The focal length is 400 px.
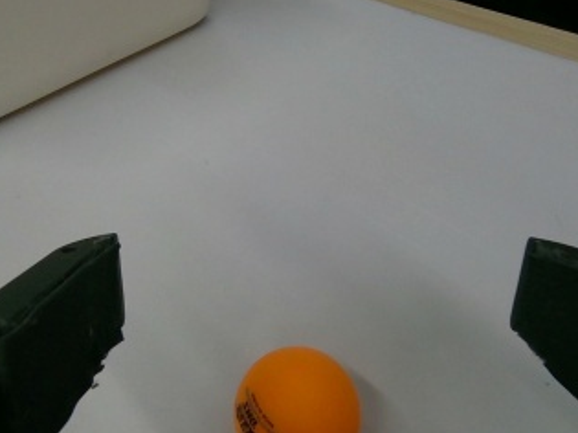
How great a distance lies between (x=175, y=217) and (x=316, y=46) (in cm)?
18.7

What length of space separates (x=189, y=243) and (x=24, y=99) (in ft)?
0.55

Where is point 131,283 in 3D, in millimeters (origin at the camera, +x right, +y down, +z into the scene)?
(-71, 30, 178)

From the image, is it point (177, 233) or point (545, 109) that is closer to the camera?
point (177, 233)

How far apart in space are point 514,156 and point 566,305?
0.17 meters

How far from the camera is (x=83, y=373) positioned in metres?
0.06

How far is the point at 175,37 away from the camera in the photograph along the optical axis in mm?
324

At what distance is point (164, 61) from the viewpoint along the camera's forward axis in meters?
0.30

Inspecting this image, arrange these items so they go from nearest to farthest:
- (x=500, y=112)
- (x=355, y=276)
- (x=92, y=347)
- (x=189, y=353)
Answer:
1. (x=92, y=347)
2. (x=189, y=353)
3. (x=355, y=276)
4. (x=500, y=112)

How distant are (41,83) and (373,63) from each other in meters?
0.23

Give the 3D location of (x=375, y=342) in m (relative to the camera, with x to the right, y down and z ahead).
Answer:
(0.034, 0.050, 0.160)

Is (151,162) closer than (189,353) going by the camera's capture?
No

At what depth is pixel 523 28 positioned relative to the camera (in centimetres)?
32.4

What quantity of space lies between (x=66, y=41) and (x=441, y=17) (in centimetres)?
29.4

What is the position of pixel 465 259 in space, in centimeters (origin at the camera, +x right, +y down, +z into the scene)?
(8.0, 2.0, 18.4)

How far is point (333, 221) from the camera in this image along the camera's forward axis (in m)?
0.20

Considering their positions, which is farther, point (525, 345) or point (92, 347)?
point (525, 345)

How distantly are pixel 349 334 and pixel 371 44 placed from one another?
237 mm

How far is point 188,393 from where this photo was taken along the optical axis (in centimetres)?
14.8

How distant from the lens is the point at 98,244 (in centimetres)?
7.1

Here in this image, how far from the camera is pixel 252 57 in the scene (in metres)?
0.30

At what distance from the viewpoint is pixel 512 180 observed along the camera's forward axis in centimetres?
21.3

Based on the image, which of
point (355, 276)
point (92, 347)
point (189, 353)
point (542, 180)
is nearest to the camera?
point (92, 347)
